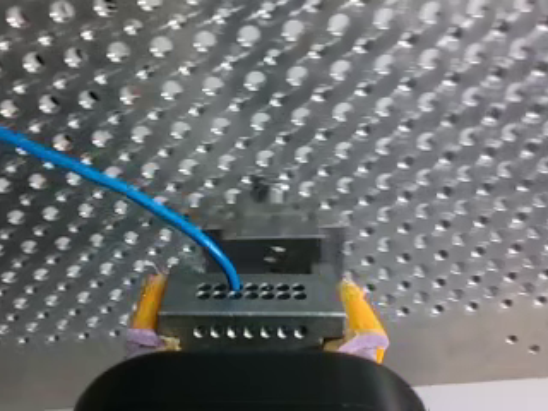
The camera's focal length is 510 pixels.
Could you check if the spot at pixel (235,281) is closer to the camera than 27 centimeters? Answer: Yep.
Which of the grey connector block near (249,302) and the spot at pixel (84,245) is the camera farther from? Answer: The spot at pixel (84,245).
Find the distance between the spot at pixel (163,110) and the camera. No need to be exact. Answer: 25 centimeters.
